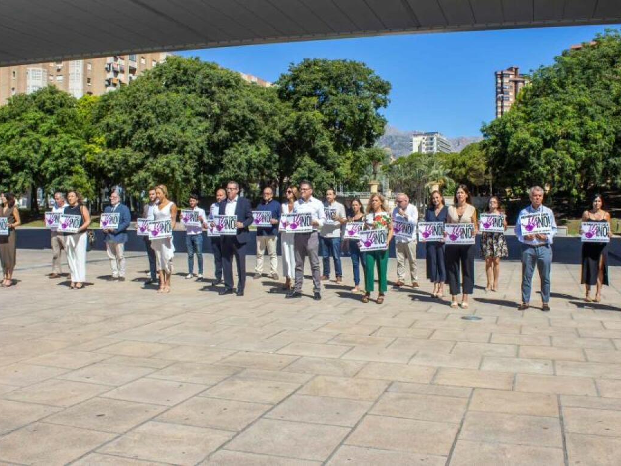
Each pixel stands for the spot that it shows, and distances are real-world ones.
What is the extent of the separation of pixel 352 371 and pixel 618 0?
38.4 feet

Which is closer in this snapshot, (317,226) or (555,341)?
(555,341)

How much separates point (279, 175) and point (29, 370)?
148 ft

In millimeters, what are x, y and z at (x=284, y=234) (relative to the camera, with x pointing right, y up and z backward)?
(-468, -33, -11967)

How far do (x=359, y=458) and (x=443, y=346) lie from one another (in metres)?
3.48

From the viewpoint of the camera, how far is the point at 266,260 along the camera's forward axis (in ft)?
60.9

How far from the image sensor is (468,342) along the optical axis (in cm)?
751

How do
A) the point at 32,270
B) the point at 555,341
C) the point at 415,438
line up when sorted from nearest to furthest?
the point at 415,438 → the point at 555,341 → the point at 32,270

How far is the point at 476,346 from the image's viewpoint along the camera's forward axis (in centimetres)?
724

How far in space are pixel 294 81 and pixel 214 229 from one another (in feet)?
136

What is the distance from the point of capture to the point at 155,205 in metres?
12.4

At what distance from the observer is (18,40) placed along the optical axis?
759 inches

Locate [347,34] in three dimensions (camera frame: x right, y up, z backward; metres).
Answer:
(0.99, 5.24, -17.42)

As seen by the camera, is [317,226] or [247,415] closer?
[247,415]

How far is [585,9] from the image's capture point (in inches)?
574

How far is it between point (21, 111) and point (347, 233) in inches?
2092

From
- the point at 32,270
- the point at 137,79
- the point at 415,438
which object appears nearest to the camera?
the point at 415,438

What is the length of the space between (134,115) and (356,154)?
17698 millimetres

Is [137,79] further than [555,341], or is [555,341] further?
[137,79]

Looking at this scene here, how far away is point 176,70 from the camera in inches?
1999

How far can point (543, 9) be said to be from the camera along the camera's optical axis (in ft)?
48.0

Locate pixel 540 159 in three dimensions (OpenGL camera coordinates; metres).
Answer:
(15.25, 4.87, -43.34)

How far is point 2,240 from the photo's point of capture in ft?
42.2
